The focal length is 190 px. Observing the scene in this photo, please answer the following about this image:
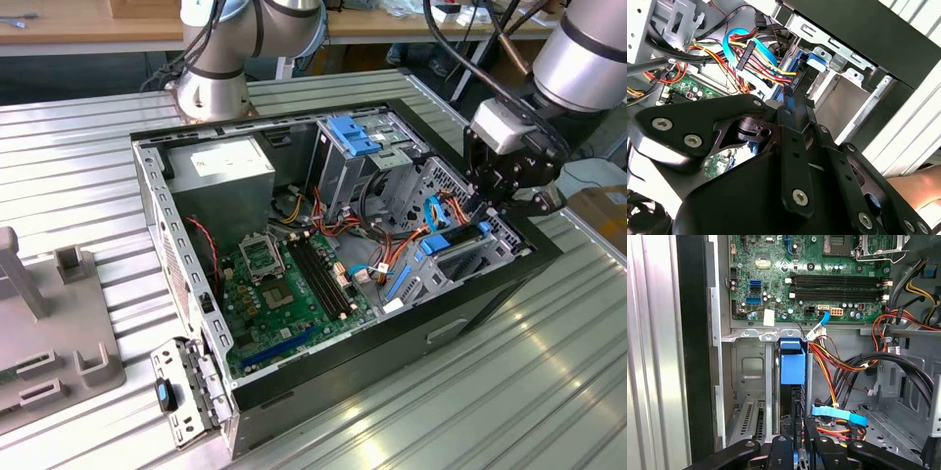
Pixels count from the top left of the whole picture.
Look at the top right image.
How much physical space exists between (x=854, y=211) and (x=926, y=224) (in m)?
0.043

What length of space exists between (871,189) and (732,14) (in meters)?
0.292

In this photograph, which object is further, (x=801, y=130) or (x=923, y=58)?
(x=923, y=58)

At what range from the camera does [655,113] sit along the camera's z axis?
70 mm

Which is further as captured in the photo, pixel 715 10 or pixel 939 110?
pixel 939 110

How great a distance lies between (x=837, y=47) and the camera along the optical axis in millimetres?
156

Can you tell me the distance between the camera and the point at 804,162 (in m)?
0.081

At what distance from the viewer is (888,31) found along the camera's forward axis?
0.482ft

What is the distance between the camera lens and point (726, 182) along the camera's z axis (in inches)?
2.53

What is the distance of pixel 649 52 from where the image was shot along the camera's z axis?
239mm

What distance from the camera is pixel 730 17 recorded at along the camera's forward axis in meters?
0.289

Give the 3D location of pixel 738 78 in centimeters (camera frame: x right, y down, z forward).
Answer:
(-6.2, -5.3, 26.8)

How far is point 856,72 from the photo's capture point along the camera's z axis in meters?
0.173

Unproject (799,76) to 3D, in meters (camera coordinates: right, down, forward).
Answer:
(0.014, -0.035, 0.172)

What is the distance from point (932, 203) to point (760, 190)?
1.617ft

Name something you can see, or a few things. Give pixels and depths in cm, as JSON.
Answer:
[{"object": "disk", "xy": [796, 78], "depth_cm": 17.1}]

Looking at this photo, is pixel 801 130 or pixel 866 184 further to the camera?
pixel 801 130

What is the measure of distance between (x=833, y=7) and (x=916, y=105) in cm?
30.4
